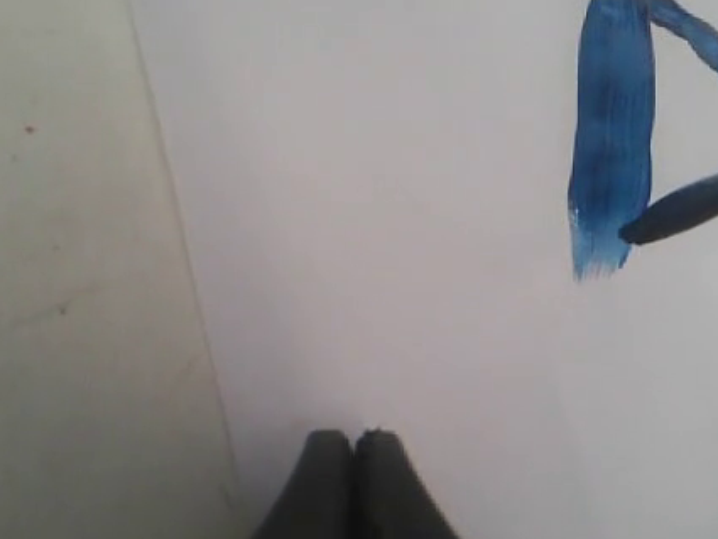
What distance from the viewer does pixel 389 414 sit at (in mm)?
142

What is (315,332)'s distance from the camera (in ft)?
0.450

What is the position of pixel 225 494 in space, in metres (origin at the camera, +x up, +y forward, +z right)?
(-0.032, 0.119, -0.019)

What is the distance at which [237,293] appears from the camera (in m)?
0.130

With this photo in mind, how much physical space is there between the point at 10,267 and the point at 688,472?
0.150 m

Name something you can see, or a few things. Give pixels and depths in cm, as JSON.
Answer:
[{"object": "paper", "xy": [379, 159], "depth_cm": 15.7}, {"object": "blue triangle", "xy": [614, 124], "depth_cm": 20.7}]

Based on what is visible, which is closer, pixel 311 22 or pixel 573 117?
pixel 311 22

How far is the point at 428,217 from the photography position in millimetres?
161

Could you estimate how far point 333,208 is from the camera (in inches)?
5.78

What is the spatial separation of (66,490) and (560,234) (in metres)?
0.119

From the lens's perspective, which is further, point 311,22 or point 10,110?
point 311,22

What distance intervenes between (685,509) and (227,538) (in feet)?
0.368

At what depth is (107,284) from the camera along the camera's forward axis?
118 millimetres

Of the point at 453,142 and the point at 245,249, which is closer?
the point at 245,249

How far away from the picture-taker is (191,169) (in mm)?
131

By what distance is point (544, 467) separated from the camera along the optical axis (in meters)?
0.162

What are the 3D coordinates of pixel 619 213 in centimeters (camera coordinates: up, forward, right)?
(1.3, 19.9, 6.2)

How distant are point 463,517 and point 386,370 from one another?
0.095ft
